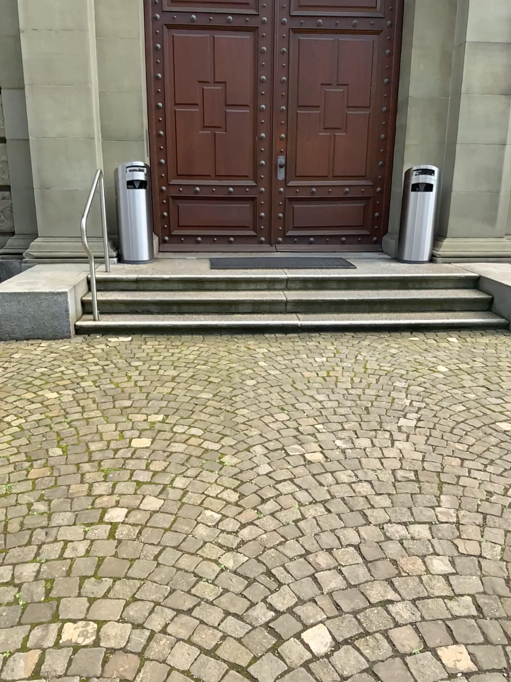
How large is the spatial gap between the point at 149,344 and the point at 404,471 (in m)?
2.49

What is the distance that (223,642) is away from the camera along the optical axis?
1.71 meters

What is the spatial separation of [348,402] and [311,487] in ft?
3.17

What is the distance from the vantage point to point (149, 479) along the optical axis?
2.56 m

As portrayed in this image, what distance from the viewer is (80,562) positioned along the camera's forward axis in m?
2.04

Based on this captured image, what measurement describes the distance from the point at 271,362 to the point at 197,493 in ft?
5.60

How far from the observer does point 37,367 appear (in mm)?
3926

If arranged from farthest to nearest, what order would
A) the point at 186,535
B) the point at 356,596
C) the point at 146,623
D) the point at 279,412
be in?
1. the point at 279,412
2. the point at 186,535
3. the point at 356,596
4. the point at 146,623

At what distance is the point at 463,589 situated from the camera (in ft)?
6.34

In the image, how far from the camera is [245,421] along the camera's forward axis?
3160 mm

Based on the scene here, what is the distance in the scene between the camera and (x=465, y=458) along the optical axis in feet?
8.91

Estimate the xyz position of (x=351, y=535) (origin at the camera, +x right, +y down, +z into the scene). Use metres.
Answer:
(0.38, 0.78, 2.19)

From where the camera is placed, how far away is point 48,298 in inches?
184

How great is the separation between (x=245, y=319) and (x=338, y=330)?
789 mm

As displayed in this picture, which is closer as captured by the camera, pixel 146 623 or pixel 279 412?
pixel 146 623

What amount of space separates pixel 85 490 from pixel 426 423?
180 centimetres

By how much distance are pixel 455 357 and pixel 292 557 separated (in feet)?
8.13

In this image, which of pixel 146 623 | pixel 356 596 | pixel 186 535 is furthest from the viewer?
pixel 186 535

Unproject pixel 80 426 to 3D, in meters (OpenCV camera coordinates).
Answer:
(-0.95, 0.50, 3.06)

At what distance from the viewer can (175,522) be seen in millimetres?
2264

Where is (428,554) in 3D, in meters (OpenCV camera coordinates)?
(0.65, 0.82, 2.09)

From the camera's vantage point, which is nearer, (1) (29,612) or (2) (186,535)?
(1) (29,612)

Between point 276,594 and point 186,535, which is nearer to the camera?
point 276,594
